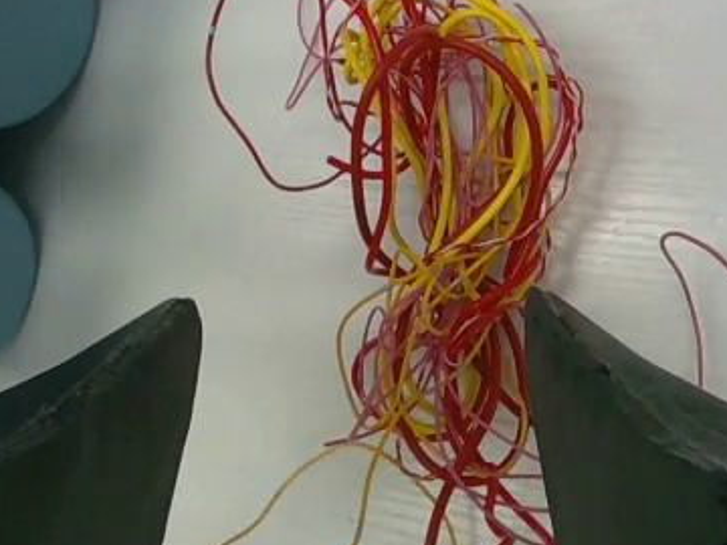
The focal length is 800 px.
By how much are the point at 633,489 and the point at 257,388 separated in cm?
24.3

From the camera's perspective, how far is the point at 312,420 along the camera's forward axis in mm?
303

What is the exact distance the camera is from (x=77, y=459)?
93 mm

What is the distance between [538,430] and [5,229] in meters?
0.290

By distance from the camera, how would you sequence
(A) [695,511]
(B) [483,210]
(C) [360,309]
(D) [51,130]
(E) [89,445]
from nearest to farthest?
(A) [695,511]
(E) [89,445]
(B) [483,210]
(C) [360,309]
(D) [51,130]

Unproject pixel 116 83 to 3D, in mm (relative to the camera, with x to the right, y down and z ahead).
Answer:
(-112, -86, 359)

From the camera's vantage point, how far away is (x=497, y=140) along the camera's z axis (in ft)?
0.820

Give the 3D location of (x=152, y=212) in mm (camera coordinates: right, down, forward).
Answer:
(-91, -26, 346)

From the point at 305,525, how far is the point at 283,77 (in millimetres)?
171

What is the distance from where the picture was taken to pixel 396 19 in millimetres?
257

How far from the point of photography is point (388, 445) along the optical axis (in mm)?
287

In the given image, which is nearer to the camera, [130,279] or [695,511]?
[695,511]

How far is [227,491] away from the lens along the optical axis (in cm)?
32.3

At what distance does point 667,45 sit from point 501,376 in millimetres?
117

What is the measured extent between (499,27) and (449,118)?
0.037 metres

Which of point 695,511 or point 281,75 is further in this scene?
point 281,75

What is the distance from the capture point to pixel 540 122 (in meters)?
0.230

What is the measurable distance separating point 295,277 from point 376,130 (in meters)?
0.067

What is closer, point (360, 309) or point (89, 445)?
point (89, 445)

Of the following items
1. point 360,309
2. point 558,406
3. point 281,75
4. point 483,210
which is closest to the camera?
point 558,406

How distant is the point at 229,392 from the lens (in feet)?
1.060

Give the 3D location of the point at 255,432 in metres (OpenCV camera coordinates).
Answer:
(-0.042, 0.062, 0.316)

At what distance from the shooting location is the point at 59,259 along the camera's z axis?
37.5 cm
